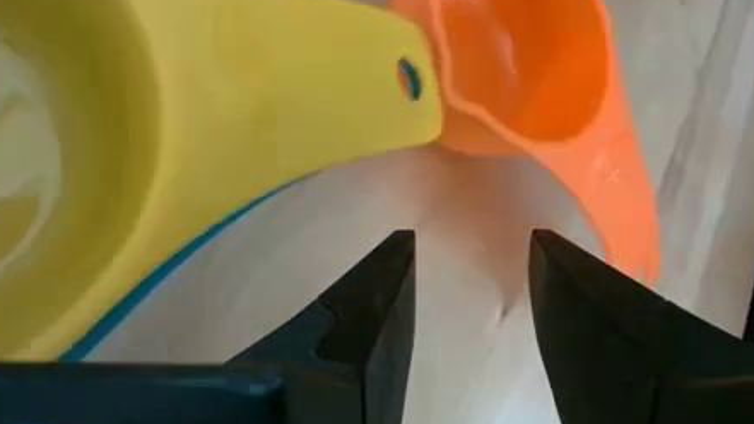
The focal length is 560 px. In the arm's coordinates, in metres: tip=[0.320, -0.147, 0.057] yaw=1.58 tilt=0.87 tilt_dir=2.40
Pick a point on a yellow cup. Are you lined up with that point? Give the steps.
Yellow cup: pixel (21, 113)
Where the gripper would land if lowered vertically: (325, 263)
Gap right in the picture ≈ -0.074 m
Gap up in the picture ≈ 0.028 m
Picture right, in the arm's axes = (cos(yaw), sin(yaw)) = (cos(1.58), sin(1.58)) = (-0.009, 1.000)
Picture up, in the arm's axes = (-sin(yaw), cos(yaw)) = (-1.000, -0.009)
Move = gap right * picture right + gap up * picture up = -0.074 * (-0.009, 1.000) + 0.028 * (-1.000, -0.009) = (-0.027, -0.074) m
New position = tip + move = (0.320, -0.147) + (-0.027, -0.074) = (0.293, -0.221) m
Length of the move = sqrt((-0.027)^2 + (-0.074)^2) = 0.079 m
Lined up (within 0.02 m)? 0.079 >= 0.02, so no
